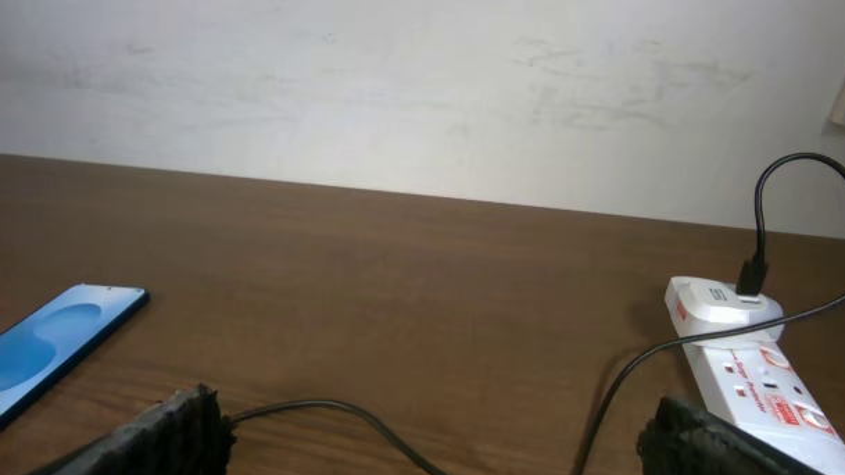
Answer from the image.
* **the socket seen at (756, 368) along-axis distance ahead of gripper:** 18 centimeters
